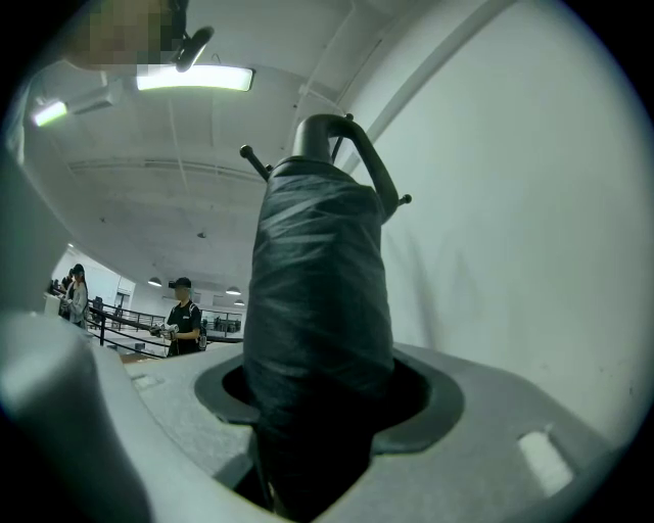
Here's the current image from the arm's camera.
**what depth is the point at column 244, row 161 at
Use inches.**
84.8 in

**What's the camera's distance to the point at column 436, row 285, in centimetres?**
36.8 cm

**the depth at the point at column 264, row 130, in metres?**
1.734 m

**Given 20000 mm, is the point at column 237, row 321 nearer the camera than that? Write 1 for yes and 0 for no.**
1

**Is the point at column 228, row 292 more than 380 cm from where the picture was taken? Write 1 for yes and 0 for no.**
1

